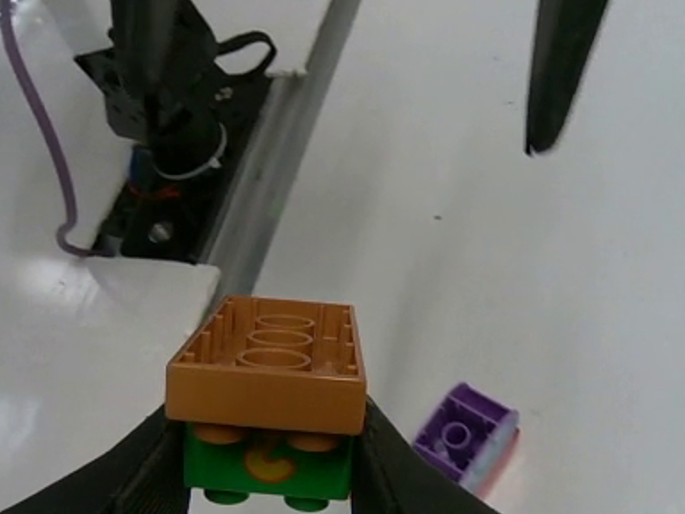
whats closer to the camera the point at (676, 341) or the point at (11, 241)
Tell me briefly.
The point at (676, 341) is the nearer one.

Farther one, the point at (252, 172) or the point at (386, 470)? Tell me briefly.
I'd go with the point at (252, 172).

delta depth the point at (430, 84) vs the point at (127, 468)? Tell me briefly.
About 48.6 cm further away.

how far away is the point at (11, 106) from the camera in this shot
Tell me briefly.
Close to 72.2 cm.

